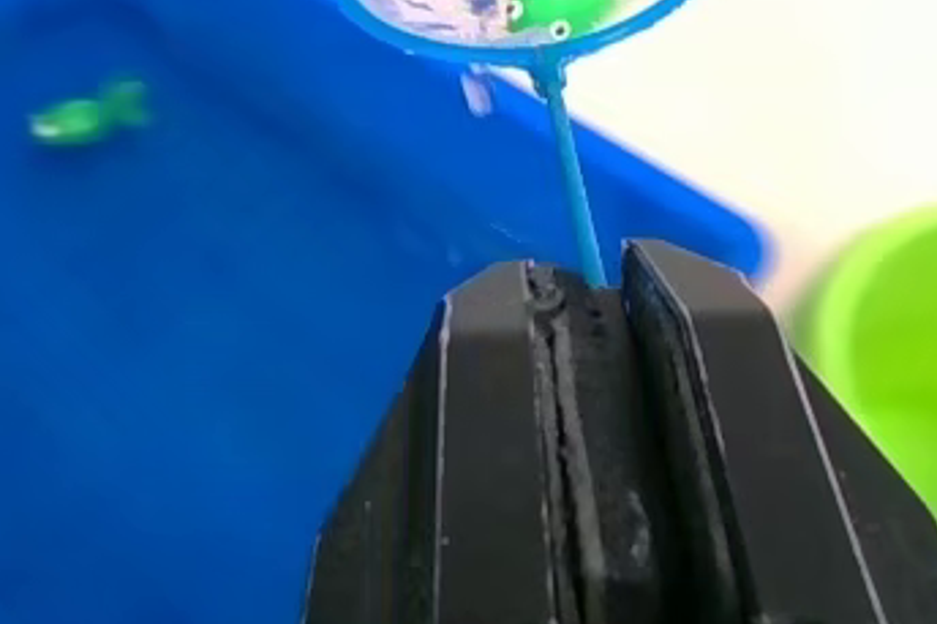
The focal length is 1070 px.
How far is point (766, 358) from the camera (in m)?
0.070
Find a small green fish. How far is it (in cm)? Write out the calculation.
Pixel: (93, 121)
Opposite edges: (39, 138), (143, 98)
Size in the image = sqrt((143 - 39)^2 + (138 - 98)^2) = 111 px
Real size ≈ 3.7 cm
Distance from the camera = focal length * real size / size in the image = 1070 * 3.7 / 111 = 35.7 cm
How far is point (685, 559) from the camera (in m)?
0.063
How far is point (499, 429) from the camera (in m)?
0.064
